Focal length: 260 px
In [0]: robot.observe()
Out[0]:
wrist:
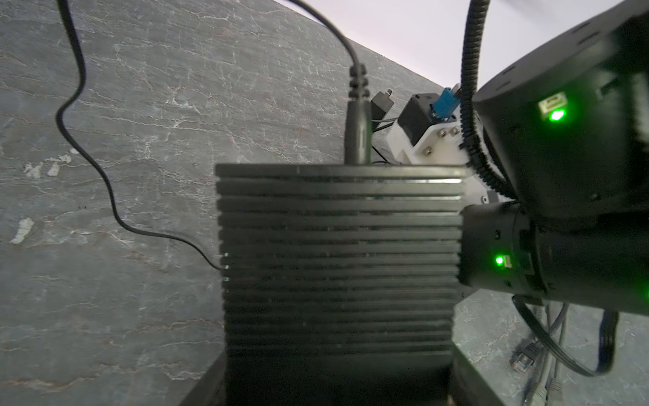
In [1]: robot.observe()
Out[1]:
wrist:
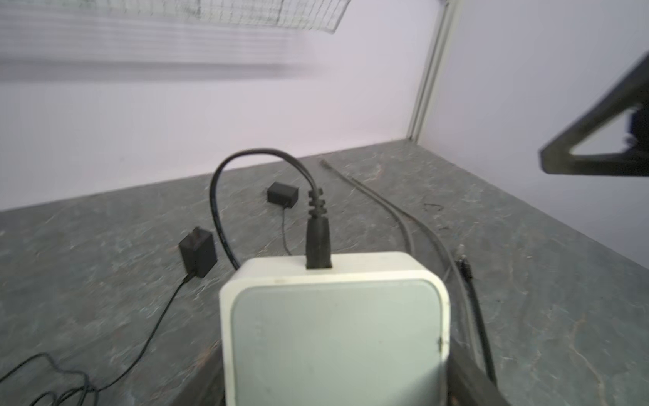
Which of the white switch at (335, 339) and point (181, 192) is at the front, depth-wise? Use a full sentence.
In this photo, of the white switch at (335, 339) and point (181, 192), the one closer to the camera is the white switch at (335, 339).
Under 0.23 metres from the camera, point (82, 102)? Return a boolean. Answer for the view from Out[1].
False
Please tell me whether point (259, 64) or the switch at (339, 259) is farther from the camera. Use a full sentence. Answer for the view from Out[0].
Out of point (259, 64) and the switch at (339, 259), the one further from the camera is point (259, 64).
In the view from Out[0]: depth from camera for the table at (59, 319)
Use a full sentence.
Along the camera's viewing axis, the table at (59, 319) is 0.166 metres out.
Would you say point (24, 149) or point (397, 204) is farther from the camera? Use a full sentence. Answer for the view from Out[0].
Comparing point (397, 204) and point (24, 149), the more distant object is point (24, 149).
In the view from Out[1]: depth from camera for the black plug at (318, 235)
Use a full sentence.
Judging by eye, the black plug at (318, 235) is 0.087 metres from the camera.
